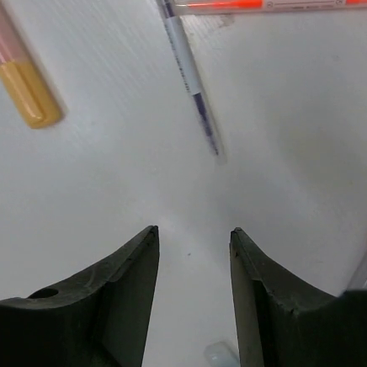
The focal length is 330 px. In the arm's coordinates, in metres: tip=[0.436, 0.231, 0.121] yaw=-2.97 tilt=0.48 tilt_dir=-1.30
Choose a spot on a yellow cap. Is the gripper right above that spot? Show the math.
Yellow cap: pixel (9, 63)
Spot straight below the gripper: (206, 164)
Offset right in the image ~ -0.127 m
Offset up in the image ~ 0.070 m
Image right, in the arm's axes = (cos(yaw), sin(yaw)) = (cos(-2.97), sin(-2.97)) = (-0.985, -0.171)
Image up, in the arm's axes = (-sin(yaw), cos(yaw)) = (0.171, -0.985)
Move = offset right * image right + offset up * image up = -0.127 * (-0.985, -0.171) + 0.070 * (0.171, -0.985) = (0.137, -0.047) m
New position = tip + move = (0.436, 0.231) + (0.137, -0.047) = (0.573, 0.184) m
Length of the move = sqrt(0.137**2 + (-0.047)**2) = 0.145 m
Lined up (within 0.02 m)? 0.145 >= 0.02, so no
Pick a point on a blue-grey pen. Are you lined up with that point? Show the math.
Blue-grey pen: pixel (190, 76)
Spot straight below the gripper: (206, 164)
Offset right in the image ~ -0.010 m
Offset up in the image ~ 0.062 m
Image right, in the arm's axes = (cos(yaw), sin(yaw)) = (cos(-2.97), sin(-2.97)) = (-0.985, -0.171)
Image up, in the arm's axes = (-sin(yaw), cos(yaw)) = (0.171, -0.985)
Move = offset right * image right + offset up * image up = -0.010 * (-0.985, -0.171) + 0.062 * (0.171, -0.985) = (0.020, -0.059) m
New position = tip + move = (0.436, 0.231) + (0.020, -0.059) = (0.456, 0.172) m
Length of the move = sqrt(0.020**2 + (-0.059)**2) = 0.062 m
Lined up (within 0.02 m)? 0.062 >= 0.02, so no
